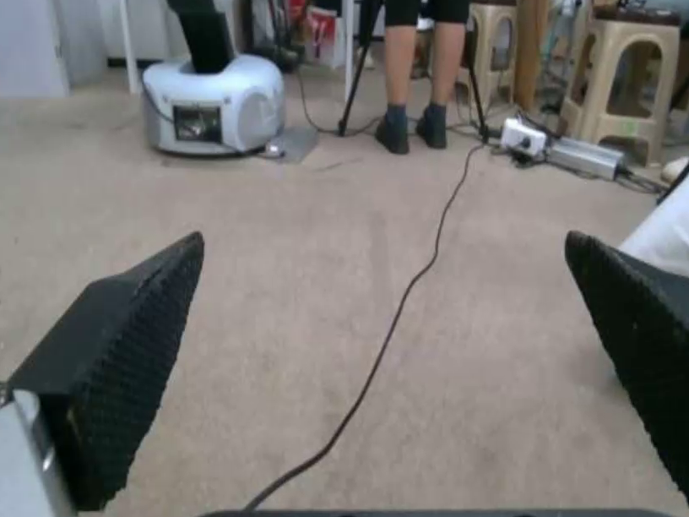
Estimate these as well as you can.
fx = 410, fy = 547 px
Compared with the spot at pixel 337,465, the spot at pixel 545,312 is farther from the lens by 29.1 cm.
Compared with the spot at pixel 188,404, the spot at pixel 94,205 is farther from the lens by 52.2 cm.
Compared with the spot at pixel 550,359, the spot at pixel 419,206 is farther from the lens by 48.0 cm.
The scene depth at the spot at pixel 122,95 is 205.6 cm.
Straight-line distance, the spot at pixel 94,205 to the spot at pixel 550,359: 123.3 cm.
